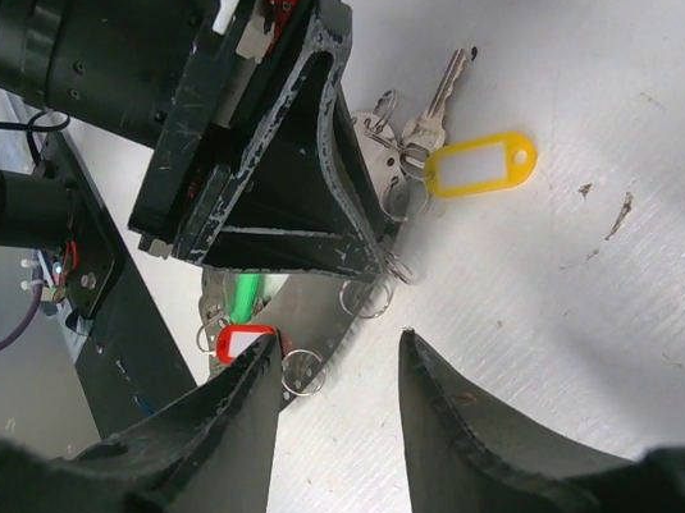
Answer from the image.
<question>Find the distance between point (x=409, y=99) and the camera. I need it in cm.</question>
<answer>Approximately 25.8 centimeters.</answer>
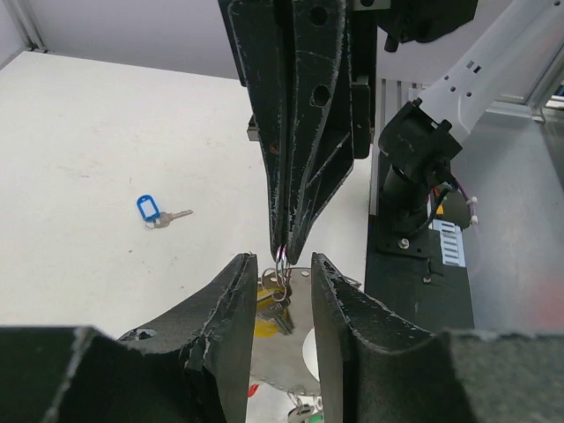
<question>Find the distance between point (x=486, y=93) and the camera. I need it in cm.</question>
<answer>Approximately 41.7 centimeters.</answer>
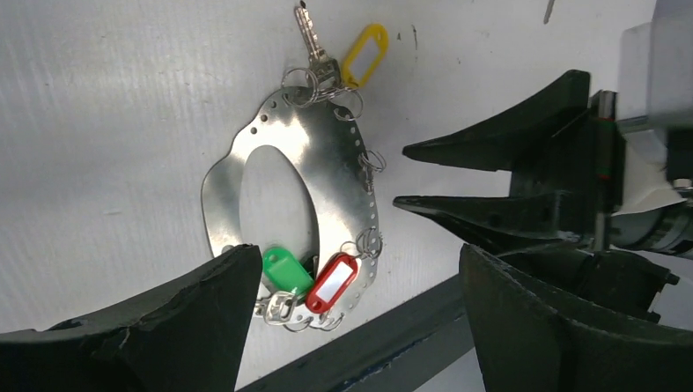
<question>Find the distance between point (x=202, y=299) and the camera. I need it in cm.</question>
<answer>Approximately 10.0 centimeters.</answer>
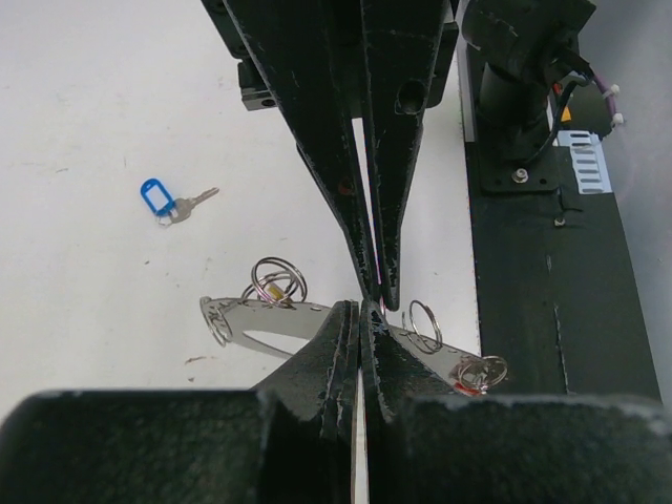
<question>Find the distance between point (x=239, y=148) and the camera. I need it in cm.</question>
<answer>Approximately 47.2 centimeters.</answer>
